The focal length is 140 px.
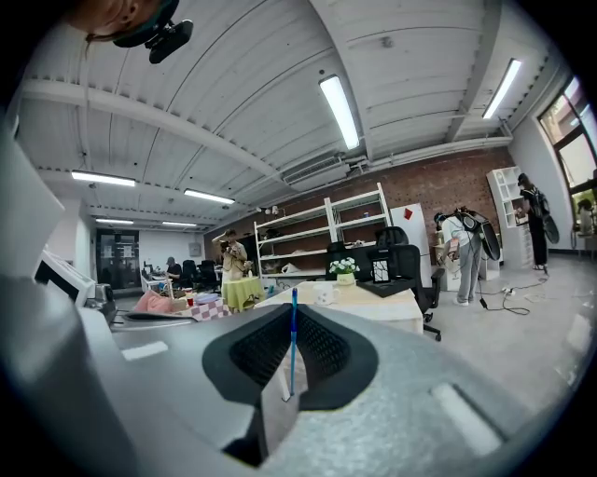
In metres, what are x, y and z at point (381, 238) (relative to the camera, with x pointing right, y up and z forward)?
(0.706, -0.012, 1.060)

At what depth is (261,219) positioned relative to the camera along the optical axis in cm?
416.5

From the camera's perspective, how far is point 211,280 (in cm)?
392.3

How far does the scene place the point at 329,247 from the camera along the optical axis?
7.344 feet

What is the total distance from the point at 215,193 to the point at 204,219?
193.6 cm

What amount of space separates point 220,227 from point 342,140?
5.011 metres

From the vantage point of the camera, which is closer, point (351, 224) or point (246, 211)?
point (351, 224)

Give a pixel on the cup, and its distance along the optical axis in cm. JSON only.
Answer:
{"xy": [323, 294], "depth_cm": 63.8}

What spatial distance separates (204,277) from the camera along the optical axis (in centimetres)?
385.0

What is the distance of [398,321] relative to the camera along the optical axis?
1.188ft

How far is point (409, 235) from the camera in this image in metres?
1.932

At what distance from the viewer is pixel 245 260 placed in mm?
2570

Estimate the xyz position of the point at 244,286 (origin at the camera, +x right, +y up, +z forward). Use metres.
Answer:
(-0.766, -0.744, 1.964)

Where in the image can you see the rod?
(293, 343)

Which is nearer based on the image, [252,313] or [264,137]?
[252,313]

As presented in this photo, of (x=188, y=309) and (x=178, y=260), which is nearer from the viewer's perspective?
(x=188, y=309)

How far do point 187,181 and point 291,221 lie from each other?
2605 millimetres

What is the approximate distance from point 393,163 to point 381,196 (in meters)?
0.976

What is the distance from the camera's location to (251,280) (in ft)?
6.814
